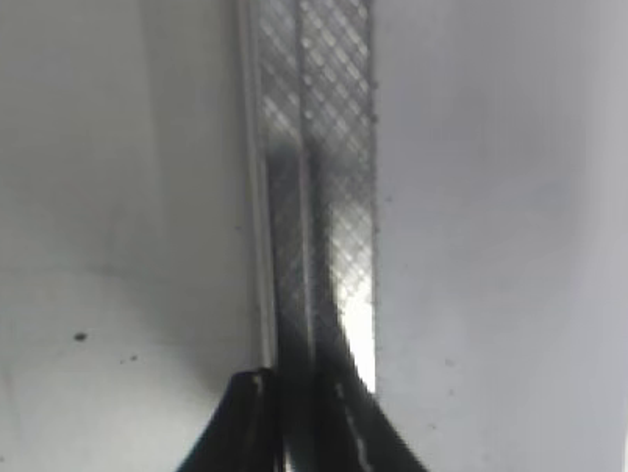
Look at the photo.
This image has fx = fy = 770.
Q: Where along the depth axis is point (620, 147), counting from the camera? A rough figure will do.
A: Approximately 125 mm.
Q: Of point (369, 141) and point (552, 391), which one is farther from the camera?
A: Point (552, 391), I'd say.
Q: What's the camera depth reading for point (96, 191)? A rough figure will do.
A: 111 mm, roughly.
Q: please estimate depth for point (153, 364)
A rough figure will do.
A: That's 122 mm.
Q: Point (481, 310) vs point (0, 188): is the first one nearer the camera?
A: no
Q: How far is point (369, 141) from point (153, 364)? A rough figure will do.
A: 49 mm or so.
